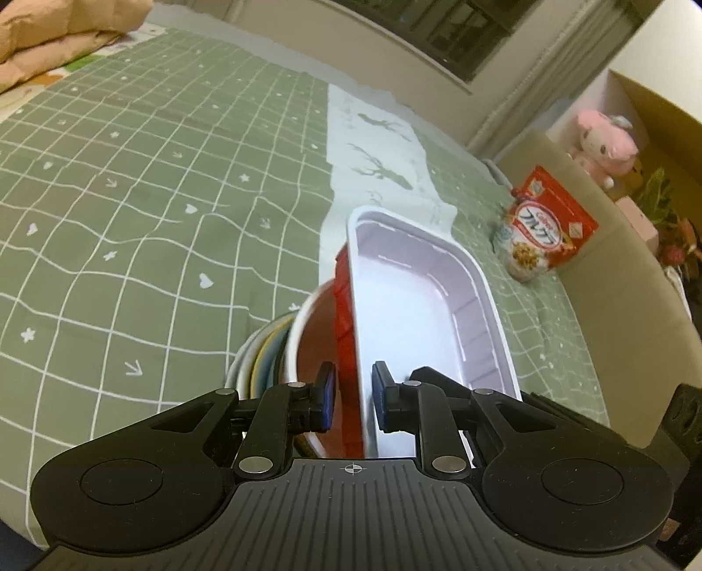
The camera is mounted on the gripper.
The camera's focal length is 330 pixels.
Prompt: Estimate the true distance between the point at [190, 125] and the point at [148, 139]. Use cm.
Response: 8.2 centimetres

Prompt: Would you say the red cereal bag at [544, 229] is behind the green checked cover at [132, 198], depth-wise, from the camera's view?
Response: Yep

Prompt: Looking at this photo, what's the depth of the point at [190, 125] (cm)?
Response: 40.3 centimetres

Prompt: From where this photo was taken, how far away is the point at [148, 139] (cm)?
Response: 34.2 centimetres

